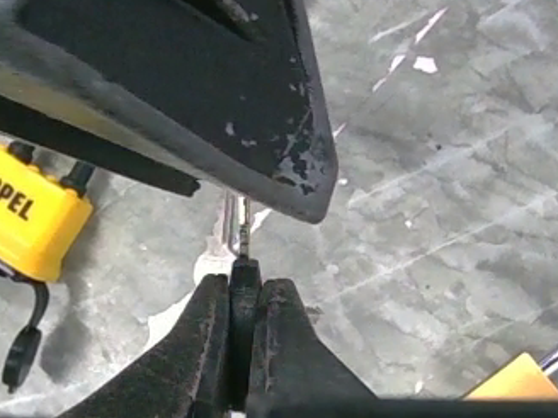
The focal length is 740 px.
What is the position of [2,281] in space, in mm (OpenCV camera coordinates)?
(-111, 29, 298)

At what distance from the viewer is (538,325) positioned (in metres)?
0.26

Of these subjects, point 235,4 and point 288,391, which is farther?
point 235,4

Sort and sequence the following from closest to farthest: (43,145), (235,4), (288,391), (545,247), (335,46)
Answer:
(288,391)
(235,4)
(43,145)
(545,247)
(335,46)

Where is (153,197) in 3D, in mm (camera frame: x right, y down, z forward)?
(-49, -4, 290)

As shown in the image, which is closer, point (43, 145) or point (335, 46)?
point (43, 145)

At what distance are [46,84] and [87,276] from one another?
209mm

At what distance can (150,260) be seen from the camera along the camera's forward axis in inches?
11.31

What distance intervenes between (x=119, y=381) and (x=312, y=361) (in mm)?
25

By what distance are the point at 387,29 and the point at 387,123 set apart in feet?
0.12

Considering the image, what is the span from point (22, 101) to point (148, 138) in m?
0.02

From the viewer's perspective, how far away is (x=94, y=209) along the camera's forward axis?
293mm

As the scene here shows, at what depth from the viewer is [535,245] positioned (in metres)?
0.26

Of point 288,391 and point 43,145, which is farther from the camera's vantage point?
point 43,145

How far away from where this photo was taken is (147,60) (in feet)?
0.34

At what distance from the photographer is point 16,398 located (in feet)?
0.95

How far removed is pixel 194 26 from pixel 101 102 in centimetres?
2.1

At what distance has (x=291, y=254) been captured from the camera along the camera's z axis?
0.28m

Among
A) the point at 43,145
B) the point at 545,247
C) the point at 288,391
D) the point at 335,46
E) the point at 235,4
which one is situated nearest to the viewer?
the point at 288,391

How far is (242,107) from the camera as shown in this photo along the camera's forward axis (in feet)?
0.40

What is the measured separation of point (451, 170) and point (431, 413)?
0.24 metres

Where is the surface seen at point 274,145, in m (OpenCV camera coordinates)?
(-0.001, -0.011, 0.127)

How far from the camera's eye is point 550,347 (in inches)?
10.18
